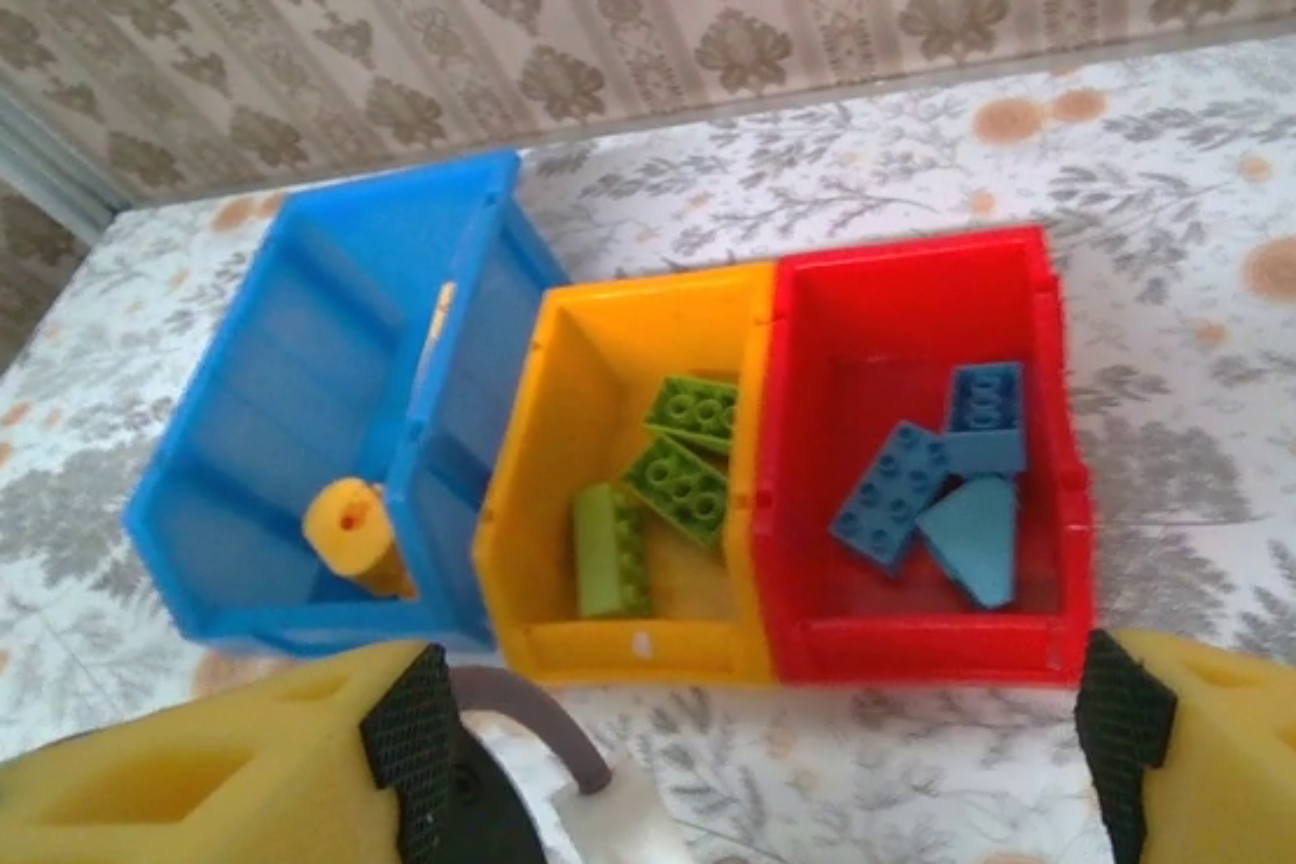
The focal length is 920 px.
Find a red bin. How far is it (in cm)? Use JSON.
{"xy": [914, 645], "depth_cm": 33.8}
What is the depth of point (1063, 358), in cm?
35.1
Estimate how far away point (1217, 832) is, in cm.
6.8
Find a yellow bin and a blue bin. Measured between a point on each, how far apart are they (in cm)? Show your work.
Yellow bin: pixel (631, 643), depth ≈ 37.4 cm
Blue bin: pixel (255, 356), depth ≈ 47.4 cm
Offset across the image ≈ 24.0 cm
Depth offset = 47.4 − 37.4 = 10.0 cm
Straight-line distance = √(offset across the image² + depth offset²) = √(24.0² + 10.0²) = 26.0 cm
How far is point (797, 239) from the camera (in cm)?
53.7
